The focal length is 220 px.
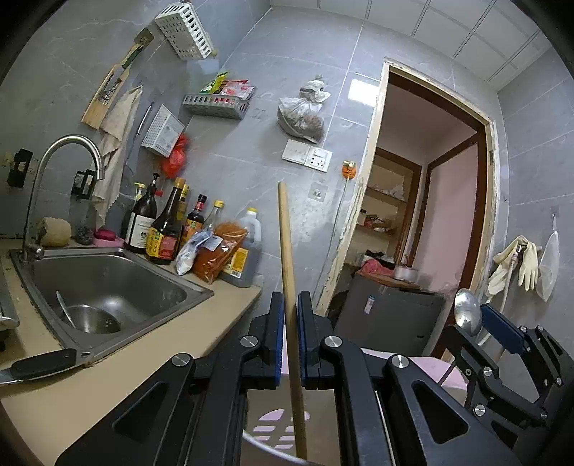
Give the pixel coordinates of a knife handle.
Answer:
(43, 363)

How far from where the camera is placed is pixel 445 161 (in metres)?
1.50

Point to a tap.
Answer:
(39,179)

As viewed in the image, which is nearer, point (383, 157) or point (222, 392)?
point (222, 392)

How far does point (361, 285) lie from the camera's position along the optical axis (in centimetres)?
139.4

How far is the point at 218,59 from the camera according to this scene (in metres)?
0.73

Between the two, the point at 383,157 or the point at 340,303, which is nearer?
the point at 340,303

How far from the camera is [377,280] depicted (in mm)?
1231

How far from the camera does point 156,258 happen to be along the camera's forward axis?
0.57m

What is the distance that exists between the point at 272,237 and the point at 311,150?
350mm

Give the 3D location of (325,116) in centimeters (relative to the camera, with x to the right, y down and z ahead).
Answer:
(14.9, -49.7, 76.3)

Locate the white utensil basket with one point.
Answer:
(266, 447)

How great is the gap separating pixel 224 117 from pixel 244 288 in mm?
675

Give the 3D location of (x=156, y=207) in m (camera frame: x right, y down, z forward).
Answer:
(-0.458, -0.120, 0.666)

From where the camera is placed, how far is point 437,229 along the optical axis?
1485 mm

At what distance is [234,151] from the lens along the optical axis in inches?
30.64

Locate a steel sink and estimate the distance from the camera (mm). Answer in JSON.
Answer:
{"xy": [107, 287], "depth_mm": 456}

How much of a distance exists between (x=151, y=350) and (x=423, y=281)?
1792 millimetres

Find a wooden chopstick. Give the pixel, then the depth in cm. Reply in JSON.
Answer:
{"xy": [288, 257], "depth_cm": 13.9}

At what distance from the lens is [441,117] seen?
1.31 meters

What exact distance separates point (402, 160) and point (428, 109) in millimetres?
688

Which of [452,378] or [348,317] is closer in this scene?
[452,378]
